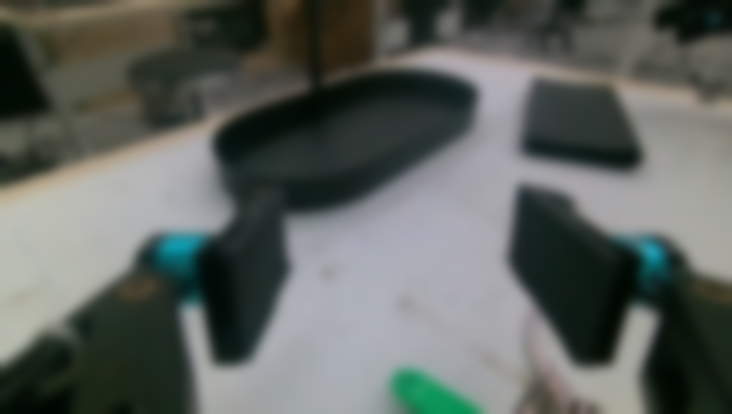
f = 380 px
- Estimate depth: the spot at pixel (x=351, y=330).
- It's about 196 mm away.
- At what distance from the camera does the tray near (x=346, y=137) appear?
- About 384 mm.
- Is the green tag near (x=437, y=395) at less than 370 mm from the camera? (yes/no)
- yes
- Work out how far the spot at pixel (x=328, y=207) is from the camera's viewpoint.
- I'd say 281 mm.
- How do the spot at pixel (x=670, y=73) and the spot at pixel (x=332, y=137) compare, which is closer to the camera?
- I'd say the spot at pixel (x=332, y=137).
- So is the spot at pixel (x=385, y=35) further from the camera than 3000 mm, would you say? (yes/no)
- no
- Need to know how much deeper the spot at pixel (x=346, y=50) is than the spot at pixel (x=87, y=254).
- 2373 mm farther.
